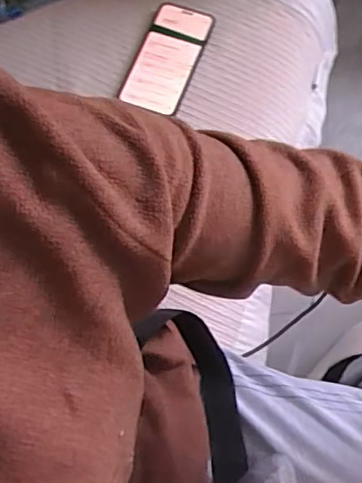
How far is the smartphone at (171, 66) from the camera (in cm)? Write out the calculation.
Edges: (188, 8), (145, 109)
Actual size parallel to the image plane: about 14.9 cm
Size in pixels = sqrt((188 - 145)^2 + (109 - 8)^2) = 110 px
Focal length: about 550 px
Distance from the camera = focal length * actual size / size in pixels = 550 * 14.9 / 110 = 74.5 cm
